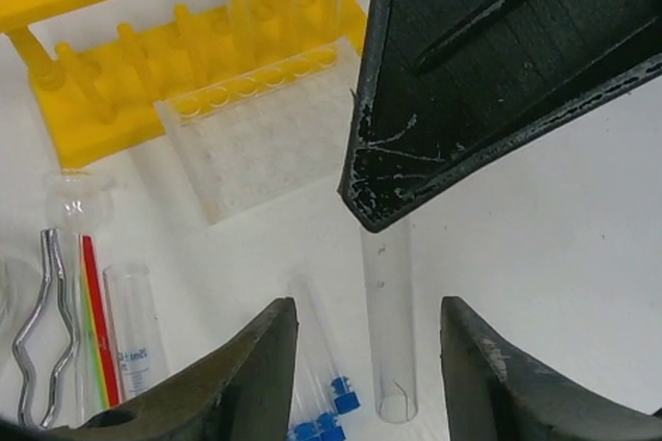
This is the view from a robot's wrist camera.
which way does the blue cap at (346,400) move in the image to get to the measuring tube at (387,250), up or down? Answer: Up.
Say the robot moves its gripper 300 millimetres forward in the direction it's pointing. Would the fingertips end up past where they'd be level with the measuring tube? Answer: Yes.
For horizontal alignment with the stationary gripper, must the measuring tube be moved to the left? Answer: Yes.
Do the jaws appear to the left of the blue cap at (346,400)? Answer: No.
